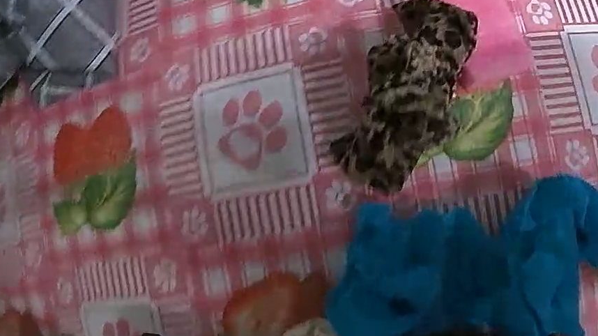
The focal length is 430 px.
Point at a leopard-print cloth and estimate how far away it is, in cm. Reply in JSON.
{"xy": [412, 96], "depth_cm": 17.2}
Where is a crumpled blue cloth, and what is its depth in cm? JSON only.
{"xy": [462, 269], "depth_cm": 22.3}
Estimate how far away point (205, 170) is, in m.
0.25
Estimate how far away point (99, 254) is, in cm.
26.0
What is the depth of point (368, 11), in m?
0.25
